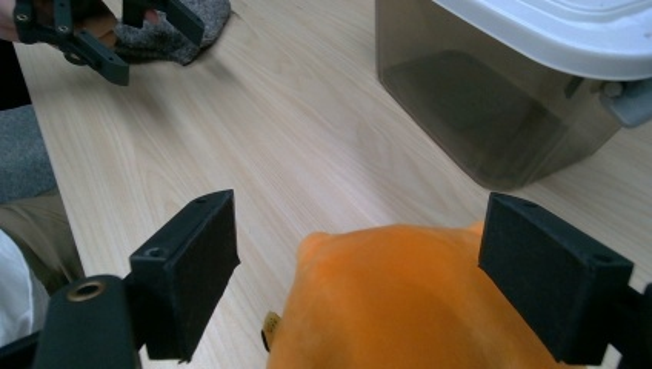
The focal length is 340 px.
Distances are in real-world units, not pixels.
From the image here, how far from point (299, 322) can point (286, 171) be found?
0.16 m

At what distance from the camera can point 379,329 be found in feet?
0.41

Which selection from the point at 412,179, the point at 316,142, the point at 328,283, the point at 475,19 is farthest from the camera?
the point at 316,142

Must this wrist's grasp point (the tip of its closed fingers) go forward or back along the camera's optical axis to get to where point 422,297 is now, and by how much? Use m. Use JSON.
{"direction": "forward", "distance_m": 0.021}

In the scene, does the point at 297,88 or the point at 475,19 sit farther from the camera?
the point at 297,88

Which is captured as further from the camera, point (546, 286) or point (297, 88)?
point (297, 88)

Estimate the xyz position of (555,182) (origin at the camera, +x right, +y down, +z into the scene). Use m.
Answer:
(0.188, -0.002, 0.271)

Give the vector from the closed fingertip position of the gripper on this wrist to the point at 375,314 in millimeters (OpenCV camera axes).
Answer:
(10, 43, 16)

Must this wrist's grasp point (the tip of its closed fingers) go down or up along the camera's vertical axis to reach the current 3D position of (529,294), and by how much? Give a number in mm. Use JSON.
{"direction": "down", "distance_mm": 19}

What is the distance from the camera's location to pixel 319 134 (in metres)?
0.31

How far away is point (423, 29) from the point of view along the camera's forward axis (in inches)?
9.86

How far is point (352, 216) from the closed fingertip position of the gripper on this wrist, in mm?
146

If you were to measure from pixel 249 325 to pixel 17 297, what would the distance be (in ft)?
0.83

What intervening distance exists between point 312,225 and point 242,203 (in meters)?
0.06

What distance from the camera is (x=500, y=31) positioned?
0.18 metres

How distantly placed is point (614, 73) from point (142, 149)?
340 millimetres

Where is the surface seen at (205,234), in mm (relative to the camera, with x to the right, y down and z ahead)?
(-27, 11, 76)

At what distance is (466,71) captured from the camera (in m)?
0.23

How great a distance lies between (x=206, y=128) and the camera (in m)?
0.32

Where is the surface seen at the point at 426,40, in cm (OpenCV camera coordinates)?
(7.6, -10.9, 25.2)

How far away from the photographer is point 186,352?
68 millimetres

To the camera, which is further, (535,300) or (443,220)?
(443,220)

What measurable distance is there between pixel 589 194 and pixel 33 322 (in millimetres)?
490

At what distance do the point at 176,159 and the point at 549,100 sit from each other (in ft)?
0.93

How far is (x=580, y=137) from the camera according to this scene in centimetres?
23.4

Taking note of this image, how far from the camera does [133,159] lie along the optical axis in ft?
0.98

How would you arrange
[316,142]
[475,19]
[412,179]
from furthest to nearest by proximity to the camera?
1. [316,142]
2. [412,179]
3. [475,19]
